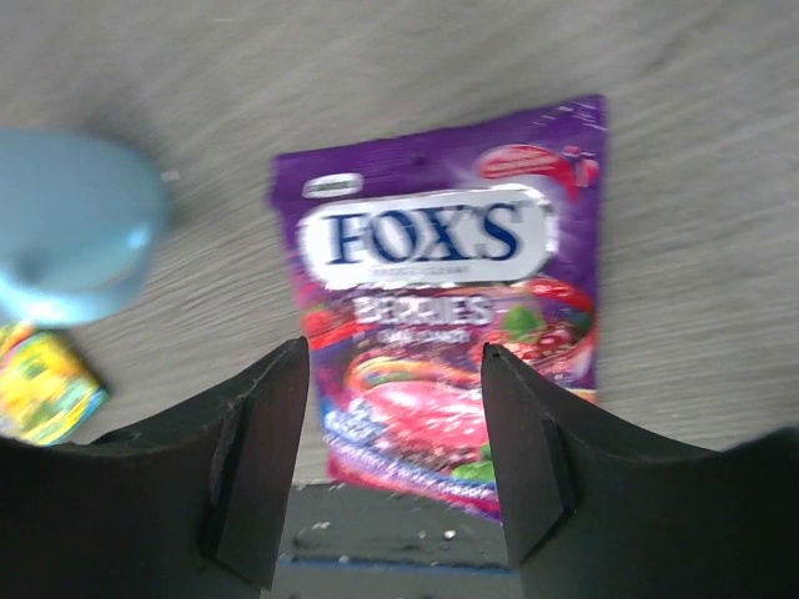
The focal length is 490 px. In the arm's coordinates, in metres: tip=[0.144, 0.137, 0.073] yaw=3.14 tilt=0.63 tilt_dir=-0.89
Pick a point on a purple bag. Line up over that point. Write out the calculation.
Purple bag: at (437, 243)
Where the gripper would land: (438, 310)
Error right in the picture: about -0.002 m
Error up in the picture: about 0.025 m
Picture right, in the arm's axes = (cos(yaw), sin(yaw)) = (cos(3.14), sin(3.14)) = (-1.000, 0.002)
Picture up, in the arm's axes = (-sin(yaw), cos(yaw)) = (-0.002, -1.000)
Move = error right * picture right + error up * picture up = -0.002 * (-1.000, 0.002) + 0.025 * (-0.002, -1.000) = (0.002, -0.025) m
Target = tip + move = (0.144, 0.137) + (0.002, -0.025) = (0.146, 0.112) m
Distance to move = sqrt(0.002^2 + (-0.025)^2) = 0.025 m
Lined up before the move (within 0.02 m)? 0.025 >= 0.02, so no
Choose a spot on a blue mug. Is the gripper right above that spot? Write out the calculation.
Blue mug: at (84, 200)
Where the gripper would land: (438, 310)
Error right in the picture: about -0.153 m
Error up in the picture: about 0.033 m
Picture right, in the arm's axes = (cos(yaw), sin(yaw)) = (cos(3.14), sin(3.14)) = (-1.000, 0.002)
Picture up, in the arm's axes = (-sin(yaw), cos(yaw)) = (-0.002, -1.000)
Move = error right * picture right + error up * picture up = -0.153 * (-1.000, 0.002) + 0.033 * (-0.002, -1.000) = (0.153, -0.033) m
Target = tip + move = (0.144, 0.137) + (0.153, -0.033) = (0.297, 0.104) m
Distance to move = sqrt(0.153^2 + (-0.033)^2) = 0.157 m
Lined up (within 0.02 m)? 0.157 >= 0.02, so no
